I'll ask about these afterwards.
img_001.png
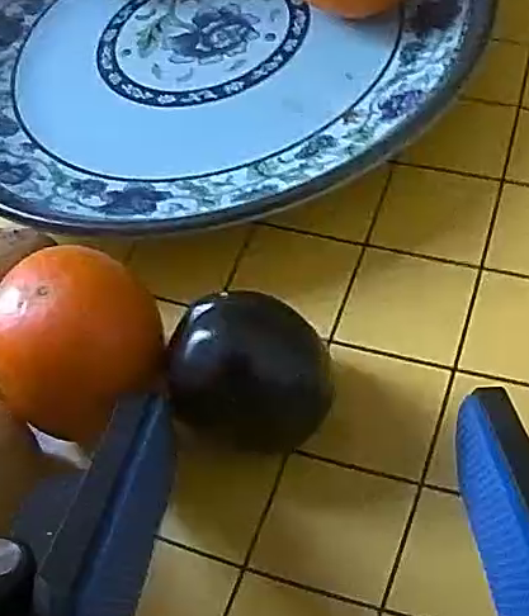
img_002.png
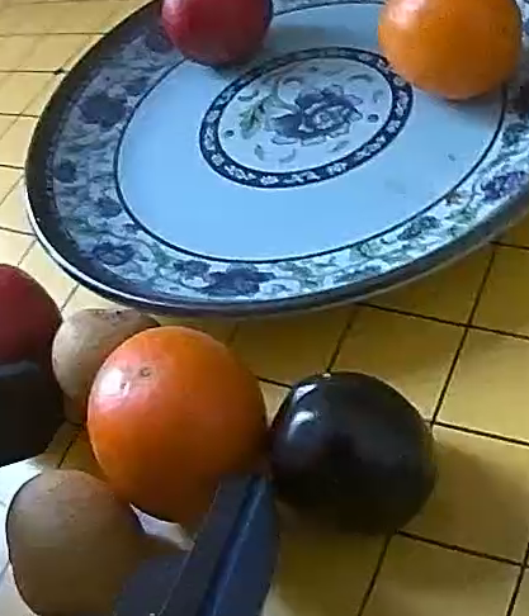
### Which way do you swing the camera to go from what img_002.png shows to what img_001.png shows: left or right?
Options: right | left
right

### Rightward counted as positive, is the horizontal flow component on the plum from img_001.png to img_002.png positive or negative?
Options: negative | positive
positive

